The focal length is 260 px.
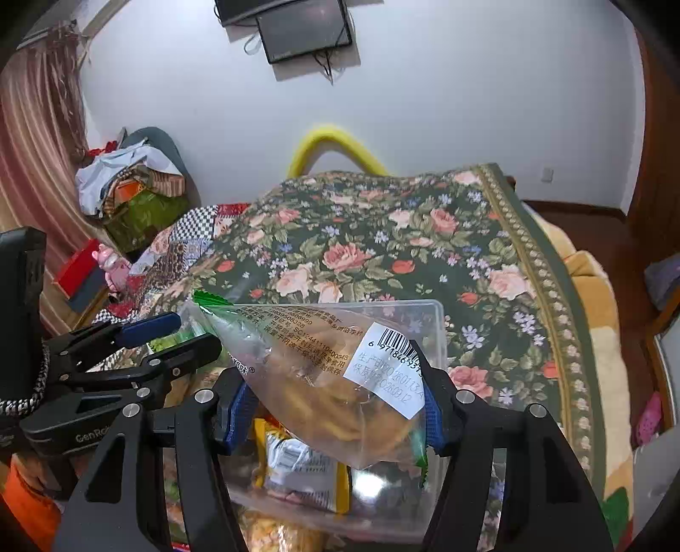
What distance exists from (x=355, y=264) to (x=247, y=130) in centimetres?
127.6

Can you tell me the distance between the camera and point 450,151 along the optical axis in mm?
1134

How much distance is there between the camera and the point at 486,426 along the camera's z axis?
58 millimetres

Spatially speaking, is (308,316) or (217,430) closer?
(217,430)

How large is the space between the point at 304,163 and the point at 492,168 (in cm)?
107.7

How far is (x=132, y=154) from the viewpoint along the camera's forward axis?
42.48 inches

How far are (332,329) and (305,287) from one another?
0.699 ft

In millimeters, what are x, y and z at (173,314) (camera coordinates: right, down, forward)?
(-129, 26, 185)

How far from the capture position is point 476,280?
27.4 centimetres

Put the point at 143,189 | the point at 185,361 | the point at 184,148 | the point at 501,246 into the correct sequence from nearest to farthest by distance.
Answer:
the point at 185,361, the point at 501,246, the point at 143,189, the point at 184,148

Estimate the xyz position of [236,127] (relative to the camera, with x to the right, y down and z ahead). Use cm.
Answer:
(-52.1, -84.5, 118.7)

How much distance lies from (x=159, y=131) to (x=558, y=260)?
187.2cm

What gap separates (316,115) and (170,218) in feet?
3.36

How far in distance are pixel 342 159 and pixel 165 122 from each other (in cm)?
113.8

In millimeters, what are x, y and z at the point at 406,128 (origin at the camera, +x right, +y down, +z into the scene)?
(361, -754, 1101)

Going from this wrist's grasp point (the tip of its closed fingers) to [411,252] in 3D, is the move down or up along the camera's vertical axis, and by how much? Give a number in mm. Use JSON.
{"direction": "up", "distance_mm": 76}

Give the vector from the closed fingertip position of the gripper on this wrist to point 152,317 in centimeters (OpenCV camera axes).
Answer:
(-14.3, -0.8, 4.2)

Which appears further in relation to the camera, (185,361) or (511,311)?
(511,311)

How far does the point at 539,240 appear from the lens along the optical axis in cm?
28.0

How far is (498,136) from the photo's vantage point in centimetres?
100.4

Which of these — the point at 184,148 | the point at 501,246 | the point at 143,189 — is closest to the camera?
the point at 501,246

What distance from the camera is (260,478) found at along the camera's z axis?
169 mm

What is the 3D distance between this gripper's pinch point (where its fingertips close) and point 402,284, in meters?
0.18

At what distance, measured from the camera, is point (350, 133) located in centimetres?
116.4

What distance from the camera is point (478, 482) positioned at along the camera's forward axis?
41mm

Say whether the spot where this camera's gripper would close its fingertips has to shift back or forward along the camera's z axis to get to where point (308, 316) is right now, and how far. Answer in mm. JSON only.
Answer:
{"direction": "back", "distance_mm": 24}

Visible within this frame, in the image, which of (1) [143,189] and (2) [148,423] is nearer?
(2) [148,423]
